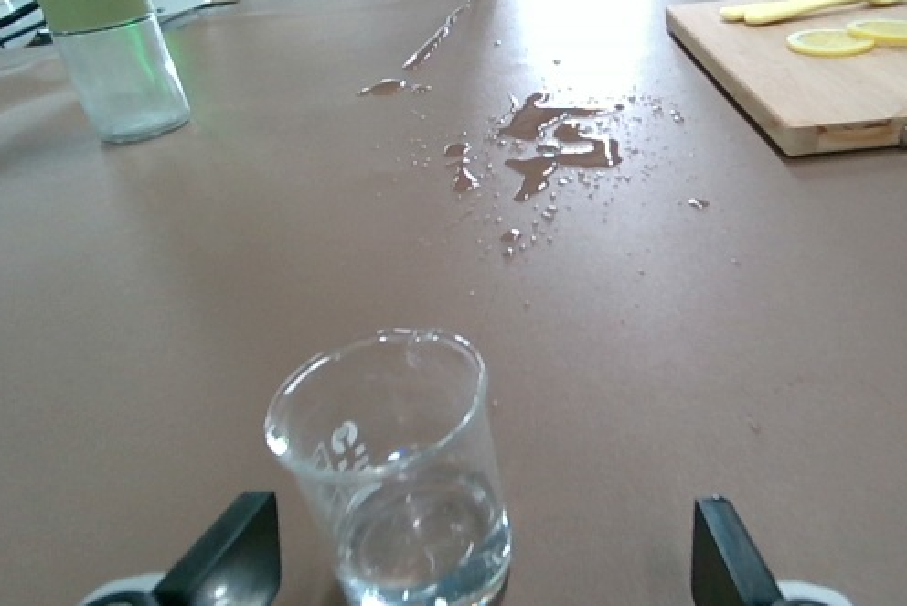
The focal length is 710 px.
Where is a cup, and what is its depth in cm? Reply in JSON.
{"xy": [377, 425], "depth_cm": 19.3}
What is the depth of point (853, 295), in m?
0.268
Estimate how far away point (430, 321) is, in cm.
28.4
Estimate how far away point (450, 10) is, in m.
0.846
